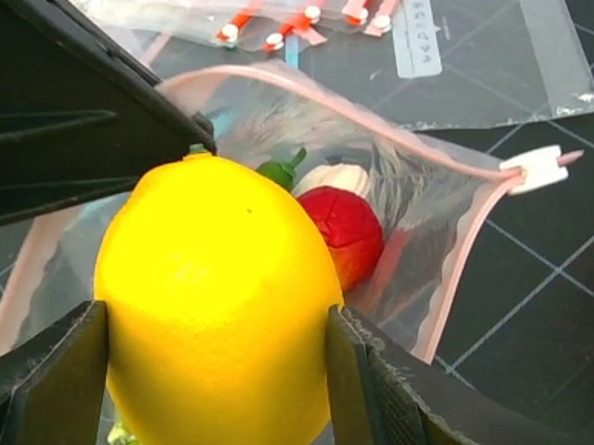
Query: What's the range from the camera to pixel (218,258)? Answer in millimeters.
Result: 132 mm
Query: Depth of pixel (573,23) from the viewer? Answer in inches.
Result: 22.6 in
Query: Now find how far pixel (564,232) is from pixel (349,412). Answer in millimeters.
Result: 381 mm
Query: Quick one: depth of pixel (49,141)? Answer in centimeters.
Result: 15.4 cm
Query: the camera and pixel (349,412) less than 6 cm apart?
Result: Nope
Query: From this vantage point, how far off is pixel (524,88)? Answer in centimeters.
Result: 53.7 cm
